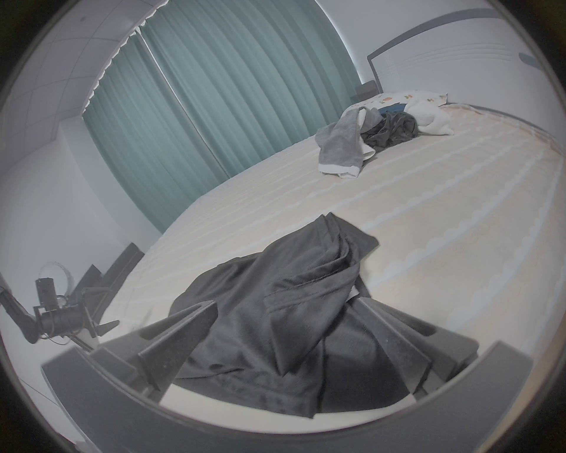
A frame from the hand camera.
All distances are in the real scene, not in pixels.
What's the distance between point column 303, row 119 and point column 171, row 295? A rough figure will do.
1.64 m
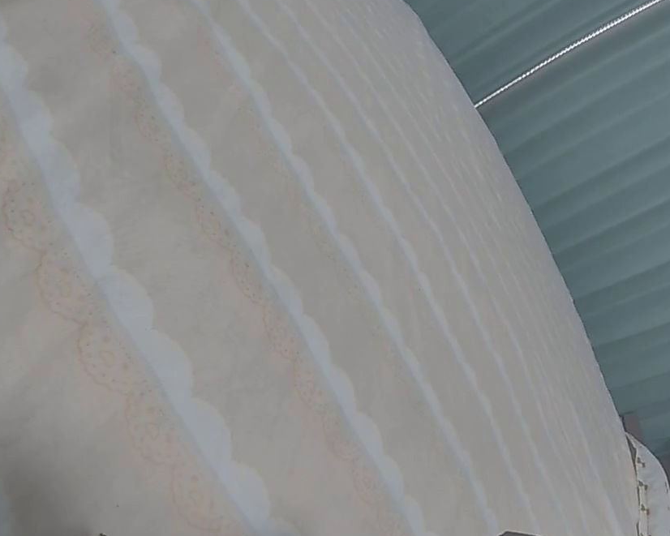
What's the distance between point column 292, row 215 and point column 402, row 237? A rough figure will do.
0.13 m
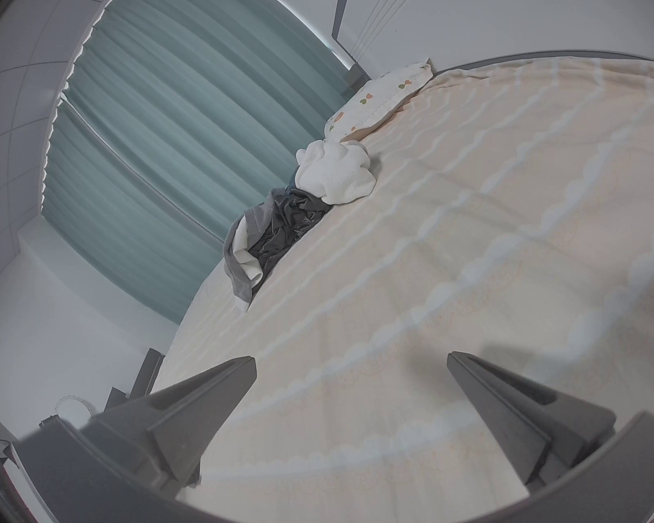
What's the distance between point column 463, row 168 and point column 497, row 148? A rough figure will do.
0.05 m
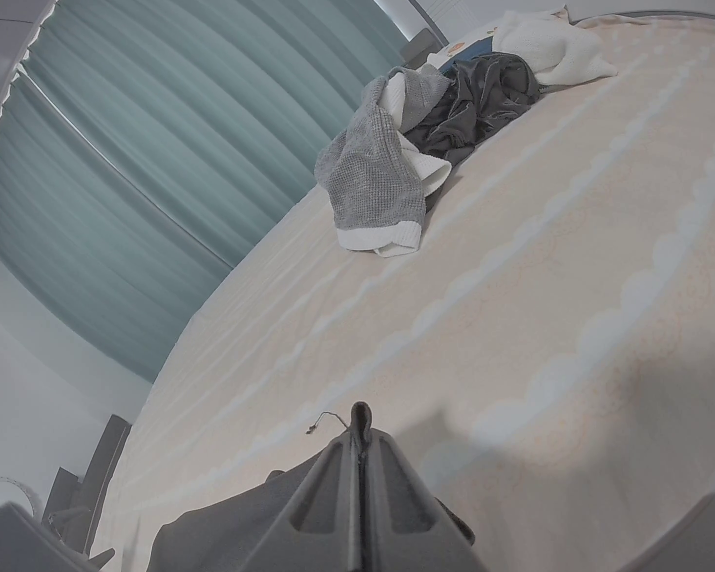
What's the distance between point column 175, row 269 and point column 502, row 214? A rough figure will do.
1.90 m
